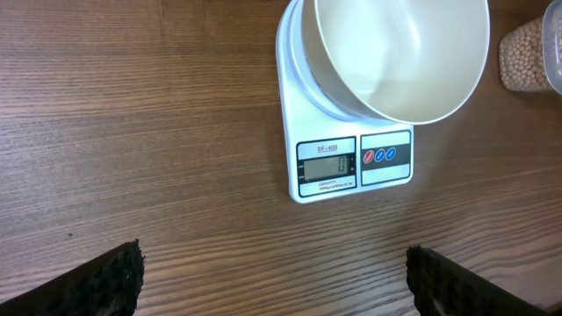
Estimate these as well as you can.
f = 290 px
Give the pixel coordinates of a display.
327,165
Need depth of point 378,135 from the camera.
~30.2 cm
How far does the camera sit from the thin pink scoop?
not found
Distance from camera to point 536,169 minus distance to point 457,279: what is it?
~35.1 cm
